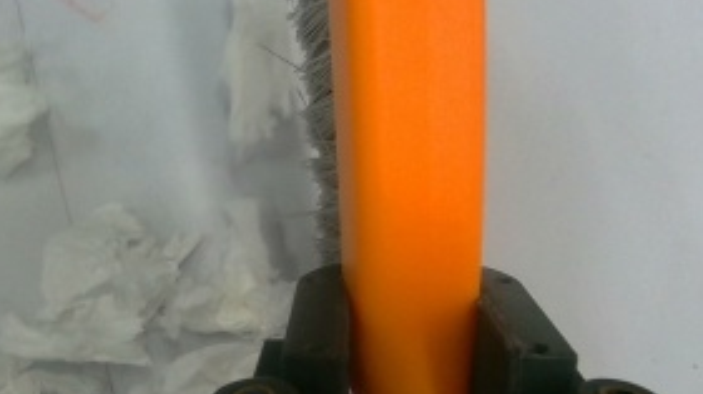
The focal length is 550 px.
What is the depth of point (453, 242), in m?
0.09
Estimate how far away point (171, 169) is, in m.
0.18
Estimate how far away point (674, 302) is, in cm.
20.2
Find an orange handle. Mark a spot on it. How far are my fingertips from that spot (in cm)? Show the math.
Where the fingertips would meet: at (398, 312), depth ≈ 11.2 cm
Orange handle: at (405, 23), depth ≈ 8.0 cm
Ahead = object depth - fingertip depth = 8.0 - 11.2 = -3.2 cm
Right of the fingertips ≈ -0.1 cm
Down from the fingertips ≈ -4.4 cm
Distance = sqrt(ahead^2 + right^2 + down^2) = sqrt((-3.2)^2 + (-0.1)^2 + (-4.4)^2) = 5.4 cm
